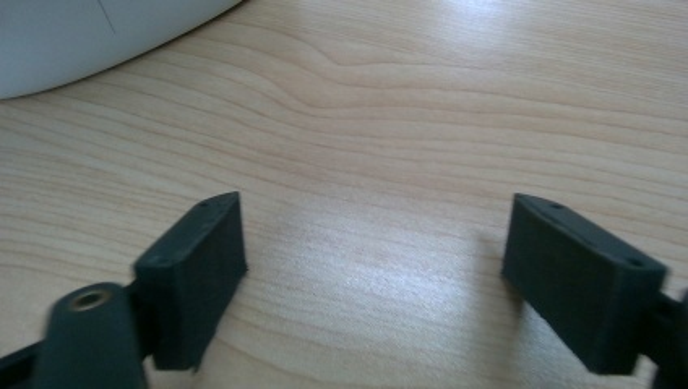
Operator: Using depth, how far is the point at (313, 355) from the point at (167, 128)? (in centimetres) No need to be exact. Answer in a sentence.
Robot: A string stretched from the point at (313, 355) to the point at (167, 128) would measure 9 centimetres.
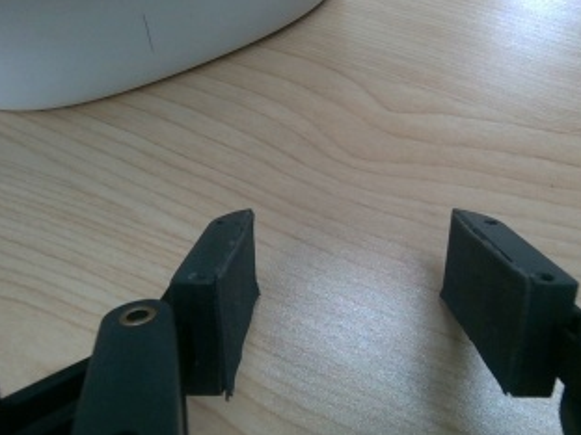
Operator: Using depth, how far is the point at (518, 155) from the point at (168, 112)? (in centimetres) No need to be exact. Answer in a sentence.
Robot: A string stretched from the point at (518, 155) to the point at (168, 112) would measure 12 centimetres.
